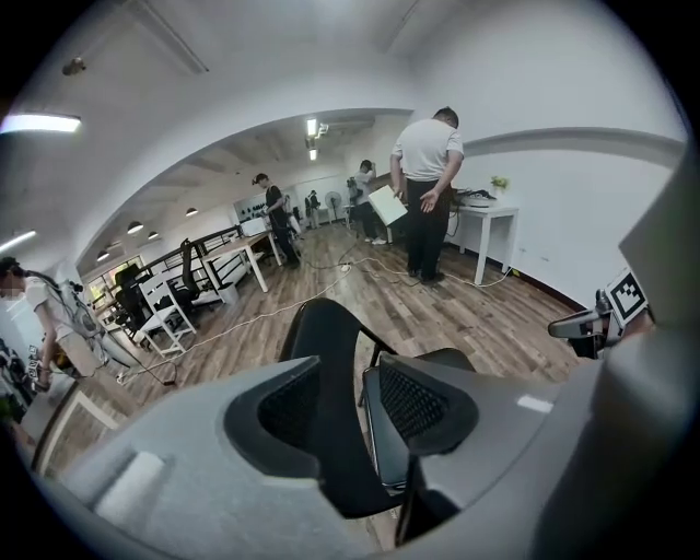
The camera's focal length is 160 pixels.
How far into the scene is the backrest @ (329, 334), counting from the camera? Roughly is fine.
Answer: 14 in
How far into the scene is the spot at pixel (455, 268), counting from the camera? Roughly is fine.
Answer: 73 in
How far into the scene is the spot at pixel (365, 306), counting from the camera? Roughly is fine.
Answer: 62 in
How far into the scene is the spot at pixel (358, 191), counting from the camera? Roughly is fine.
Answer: 120 in
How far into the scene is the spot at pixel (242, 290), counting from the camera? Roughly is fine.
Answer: 96 in
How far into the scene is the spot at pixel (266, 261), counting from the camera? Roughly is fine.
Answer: 145 in
